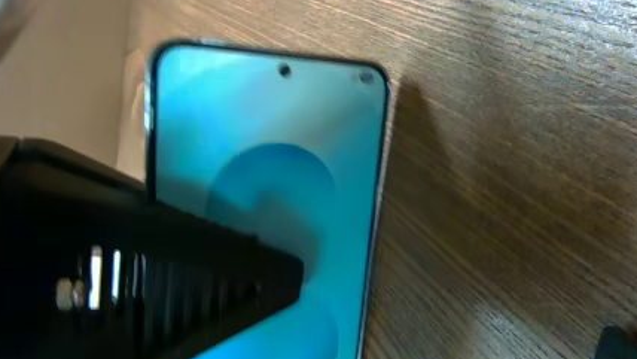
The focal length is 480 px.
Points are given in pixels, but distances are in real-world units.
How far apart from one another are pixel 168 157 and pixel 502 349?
0.099 m

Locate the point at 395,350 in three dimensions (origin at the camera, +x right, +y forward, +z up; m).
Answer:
(0.025, 0.156, -0.056)

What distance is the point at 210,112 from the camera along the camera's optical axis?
0.131m

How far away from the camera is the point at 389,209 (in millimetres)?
159

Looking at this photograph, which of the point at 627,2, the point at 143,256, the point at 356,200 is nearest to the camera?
the point at 627,2

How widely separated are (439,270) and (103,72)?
0.722m

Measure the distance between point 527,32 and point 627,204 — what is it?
0.047m

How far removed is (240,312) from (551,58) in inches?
4.01

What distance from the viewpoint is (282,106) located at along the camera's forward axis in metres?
0.135

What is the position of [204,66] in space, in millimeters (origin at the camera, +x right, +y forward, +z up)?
(-29, 128, 29)

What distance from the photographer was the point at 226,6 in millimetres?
312

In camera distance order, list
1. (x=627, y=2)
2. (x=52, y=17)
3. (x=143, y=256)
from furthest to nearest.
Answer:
(x=52, y=17) → (x=143, y=256) → (x=627, y=2)

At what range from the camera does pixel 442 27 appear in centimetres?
13.7

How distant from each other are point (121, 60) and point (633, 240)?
0.766 m

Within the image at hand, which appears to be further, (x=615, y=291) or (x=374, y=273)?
(x=374, y=273)

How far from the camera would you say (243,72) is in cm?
13.0

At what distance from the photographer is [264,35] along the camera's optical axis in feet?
0.846

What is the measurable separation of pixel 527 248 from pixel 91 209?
3.87 inches

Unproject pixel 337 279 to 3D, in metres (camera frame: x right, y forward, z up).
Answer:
(0.006, 0.154, -0.032)

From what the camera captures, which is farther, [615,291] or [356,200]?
[356,200]

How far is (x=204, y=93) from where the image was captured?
13.0 cm

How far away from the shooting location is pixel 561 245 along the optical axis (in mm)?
103

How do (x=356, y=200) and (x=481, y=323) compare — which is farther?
(x=356, y=200)
